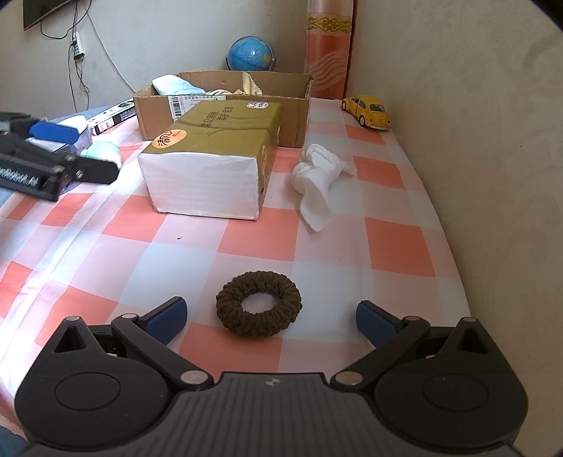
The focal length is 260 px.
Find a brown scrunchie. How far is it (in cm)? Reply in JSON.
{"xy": [268, 322], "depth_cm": 13.4}
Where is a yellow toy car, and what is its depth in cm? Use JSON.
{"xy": [366, 108], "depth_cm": 35.7}
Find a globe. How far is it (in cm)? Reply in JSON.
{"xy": [251, 53], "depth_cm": 87.6}
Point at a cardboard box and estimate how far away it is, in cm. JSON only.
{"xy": [210, 165], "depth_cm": 17.5}
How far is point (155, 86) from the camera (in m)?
0.295
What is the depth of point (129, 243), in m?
0.190
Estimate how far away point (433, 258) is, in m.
0.184
